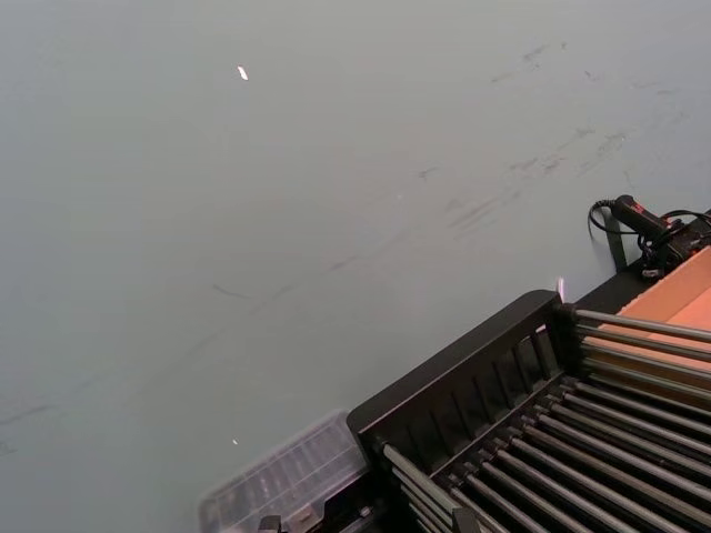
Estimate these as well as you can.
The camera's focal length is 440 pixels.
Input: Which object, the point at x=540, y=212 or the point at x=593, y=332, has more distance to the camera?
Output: point at x=540, y=212
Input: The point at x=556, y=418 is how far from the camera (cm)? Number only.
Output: 38.5
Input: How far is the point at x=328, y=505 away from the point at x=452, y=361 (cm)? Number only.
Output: 16.3
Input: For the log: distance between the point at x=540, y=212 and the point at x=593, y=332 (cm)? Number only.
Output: 17.4
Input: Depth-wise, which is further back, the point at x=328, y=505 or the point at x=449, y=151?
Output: point at x=449, y=151
